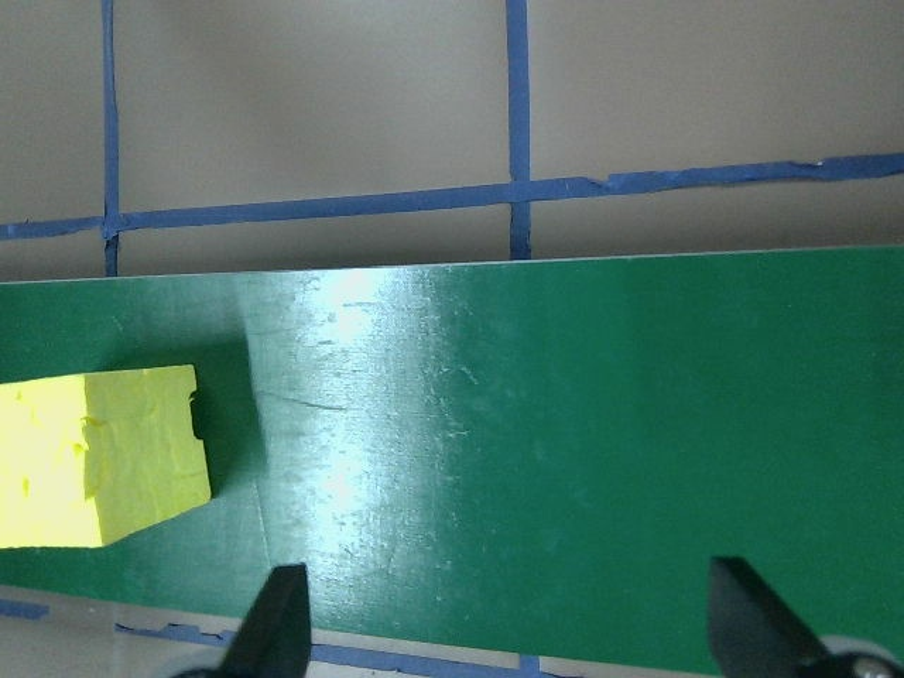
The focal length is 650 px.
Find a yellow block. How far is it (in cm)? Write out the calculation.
Position in the image: (102, 455)
Edge pixels: (93, 373), (107, 543)
Size in pixels = √((107 - 93)² + (543 - 373)²) = 171 px
Physical size ≈ 6.4 cm
Distance from the camera = focal length × physical size / size in pixels = 650 × 6.4 / 171 = 24.3 cm
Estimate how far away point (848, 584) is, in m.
0.216
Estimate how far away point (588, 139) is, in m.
0.308
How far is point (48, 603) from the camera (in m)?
0.407
